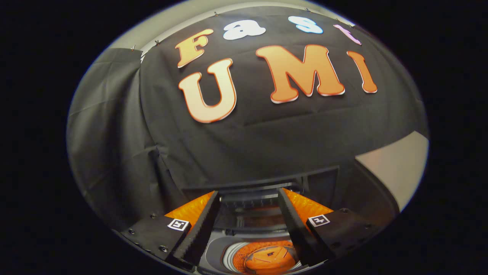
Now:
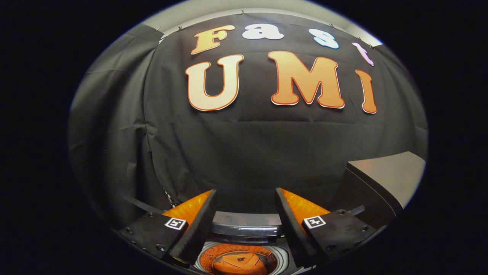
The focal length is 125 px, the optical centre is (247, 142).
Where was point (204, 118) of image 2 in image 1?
[210, 129]
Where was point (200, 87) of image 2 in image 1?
[198, 99]
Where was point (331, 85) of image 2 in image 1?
[327, 72]
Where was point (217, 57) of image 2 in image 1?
[206, 66]
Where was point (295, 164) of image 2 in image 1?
[308, 156]
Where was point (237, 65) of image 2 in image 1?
[228, 70]
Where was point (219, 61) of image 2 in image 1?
[209, 69]
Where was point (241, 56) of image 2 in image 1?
[230, 60]
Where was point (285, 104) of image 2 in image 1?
[286, 101]
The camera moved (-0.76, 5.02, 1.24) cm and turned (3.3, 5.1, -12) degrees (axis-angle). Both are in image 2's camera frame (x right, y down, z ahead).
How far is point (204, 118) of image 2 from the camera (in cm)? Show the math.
Same point in image 1: (210, 129)
Lens distortion: small
With the camera's turn undone = (210, 129) rotated by (-3.3, -5.1, 12) degrees = (201, 127)
Shift in y = 127 - 118 = 9 px, too small to triangulate
Depth by eye: about 58.9 cm
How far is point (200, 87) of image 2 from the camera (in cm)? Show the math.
Same point in image 1: (198, 99)
Lens distortion: too large to triangulate
Depth by eye: about 54.8 cm
